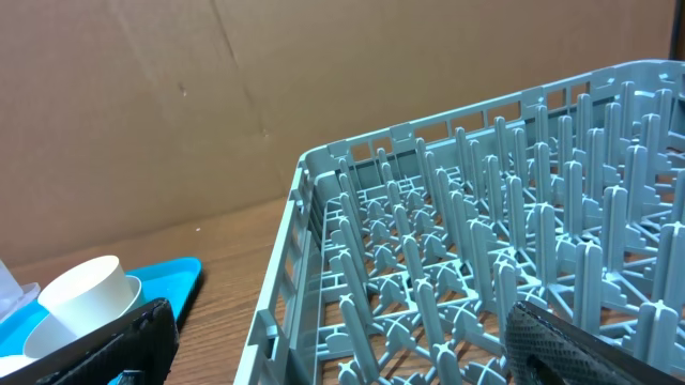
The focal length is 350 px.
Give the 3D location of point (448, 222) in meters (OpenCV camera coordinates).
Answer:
(0.123, 0.036, 0.389)

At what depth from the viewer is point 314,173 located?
523mm

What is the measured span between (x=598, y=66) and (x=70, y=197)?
0.96 meters

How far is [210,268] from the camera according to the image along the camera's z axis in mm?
497

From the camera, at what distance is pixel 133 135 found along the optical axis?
0.60 m

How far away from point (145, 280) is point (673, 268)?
1.930ft

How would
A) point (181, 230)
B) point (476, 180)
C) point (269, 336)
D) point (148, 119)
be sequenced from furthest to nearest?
1. point (181, 230)
2. point (148, 119)
3. point (476, 180)
4. point (269, 336)

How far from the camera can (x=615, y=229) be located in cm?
26.6

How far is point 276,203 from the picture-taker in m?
0.63

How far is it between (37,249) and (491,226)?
863mm

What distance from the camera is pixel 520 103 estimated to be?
0.48 meters

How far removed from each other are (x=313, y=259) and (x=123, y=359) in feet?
1.01

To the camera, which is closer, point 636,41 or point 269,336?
point 269,336

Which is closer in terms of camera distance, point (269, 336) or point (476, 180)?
point (269, 336)

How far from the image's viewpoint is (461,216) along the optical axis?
335mm

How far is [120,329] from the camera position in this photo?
0.241ft

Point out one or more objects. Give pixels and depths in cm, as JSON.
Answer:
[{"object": "dish rack", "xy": [483, 266], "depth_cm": 28.8}]

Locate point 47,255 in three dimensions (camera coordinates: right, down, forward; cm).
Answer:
(-61.1, 13.4, 71.9)
